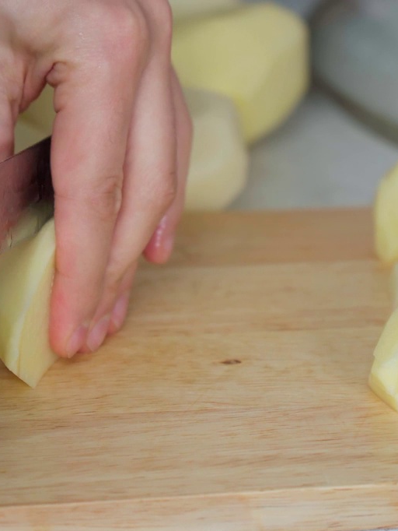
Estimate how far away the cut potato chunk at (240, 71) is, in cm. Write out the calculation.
Endpoints: (248, 4), (248, 143)
Physical size ≈ 5.1 cm
Apparent size = 143 - 4 = 139 px
Focal length ≈ 2430 px
Depth = focal length * physical size / apparent size = 2430 * 5.1 / 139 = 89.2 cm
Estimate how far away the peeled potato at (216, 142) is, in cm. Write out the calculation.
Endpoints: (215, 93), (216, 210)
Physical size ≈ 4.0 cm
Apparent size = sqrt((216 - 215)^2 + (210 - 93)^2) = 117 px
Depth = focal length * physical size / apparent size = 2430 * 4.0 / 117 = 83.1 cm
